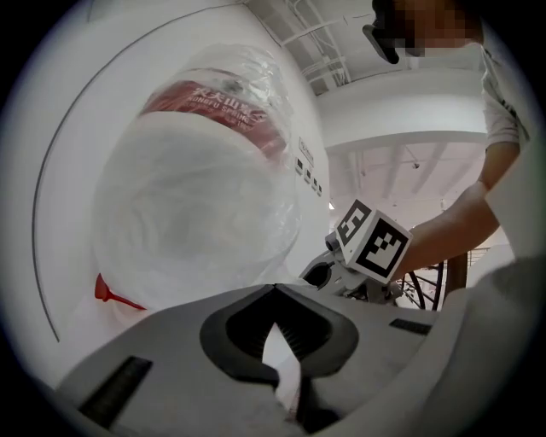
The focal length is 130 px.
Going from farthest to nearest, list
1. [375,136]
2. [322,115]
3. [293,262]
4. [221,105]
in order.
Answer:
[322,115] → [375,136] → [293,262] → [221,105]

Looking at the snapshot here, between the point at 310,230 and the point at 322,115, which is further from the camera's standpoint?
the point at 322,115

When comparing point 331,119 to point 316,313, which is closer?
point 316,313

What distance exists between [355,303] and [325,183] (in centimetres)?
135.0

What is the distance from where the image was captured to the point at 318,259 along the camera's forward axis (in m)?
0.22

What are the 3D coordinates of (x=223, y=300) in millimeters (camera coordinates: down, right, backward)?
(55, -34, -75)

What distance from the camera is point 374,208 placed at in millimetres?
108

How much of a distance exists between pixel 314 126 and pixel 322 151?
293 millimetres

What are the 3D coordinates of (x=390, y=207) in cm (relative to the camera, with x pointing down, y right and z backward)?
(-48.6, 521.9, -459.2)

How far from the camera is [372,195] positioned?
4.82 m

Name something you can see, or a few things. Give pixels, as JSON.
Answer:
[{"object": "large clear water bottle", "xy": [200, 197]}]

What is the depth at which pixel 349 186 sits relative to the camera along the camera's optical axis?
14.867ft

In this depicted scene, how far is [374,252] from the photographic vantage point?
10.7cm

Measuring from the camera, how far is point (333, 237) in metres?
0.18

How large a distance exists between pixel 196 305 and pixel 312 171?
3.501 feet

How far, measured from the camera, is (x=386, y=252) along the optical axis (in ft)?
0.34

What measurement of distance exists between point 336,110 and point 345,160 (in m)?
2.10

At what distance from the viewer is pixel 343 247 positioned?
0.14 meters
